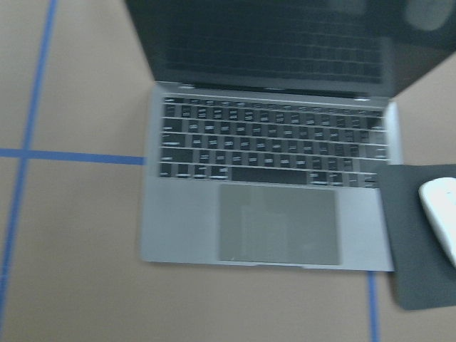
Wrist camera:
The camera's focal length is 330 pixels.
width of the smooth grey trackpad seen at (271, 224)? Tell me briefly.
Answer: Maybe 8.6 centimeters.
Let me know the length of the smooth grey trackpad seen at (271, 224). Tell me briefly.
Answer: Estimated 13.4 centimeters.
How far away from the viewer does the smooth grey trackpad seen at (271, 224) sit? Tell me briefly.
Answer: Somewhere near 37.5 centimeters.
